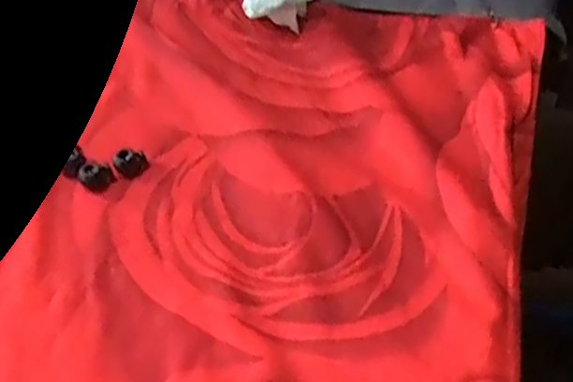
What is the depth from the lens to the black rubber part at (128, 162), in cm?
42.5
